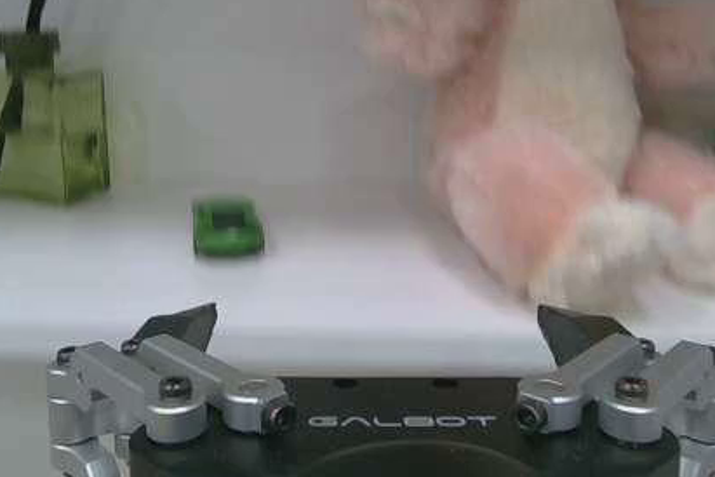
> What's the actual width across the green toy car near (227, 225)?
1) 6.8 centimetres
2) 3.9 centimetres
2
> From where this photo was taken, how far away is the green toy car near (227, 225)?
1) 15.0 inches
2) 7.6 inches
1
